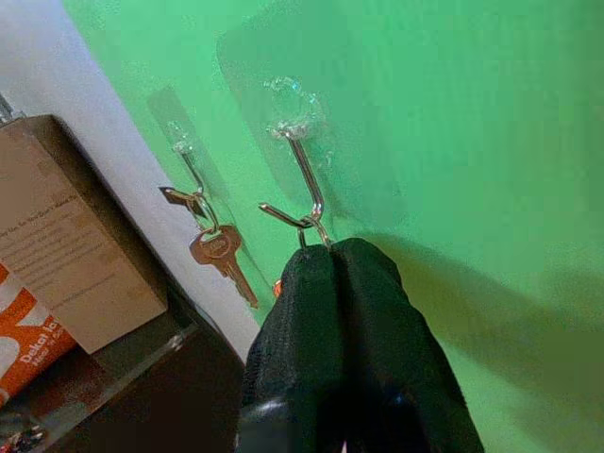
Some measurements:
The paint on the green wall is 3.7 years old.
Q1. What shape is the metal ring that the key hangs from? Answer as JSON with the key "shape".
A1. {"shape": "round"}

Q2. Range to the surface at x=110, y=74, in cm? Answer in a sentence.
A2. It's 22.5 cm away.

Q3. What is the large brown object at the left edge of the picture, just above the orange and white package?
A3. It is a cardboard box.

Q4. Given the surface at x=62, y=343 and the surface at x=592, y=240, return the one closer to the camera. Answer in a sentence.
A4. It looks like the surface at x=592, y=240 is nearer.

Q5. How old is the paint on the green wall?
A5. The paint on the green wall is 3.7 years old.

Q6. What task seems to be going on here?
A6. Something seems to be being hung on, or taken off, a wall hook.

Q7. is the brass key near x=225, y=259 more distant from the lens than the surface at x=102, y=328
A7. no

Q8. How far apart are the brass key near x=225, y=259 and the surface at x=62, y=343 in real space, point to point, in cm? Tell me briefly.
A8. Somewhere around 68.3 cm.

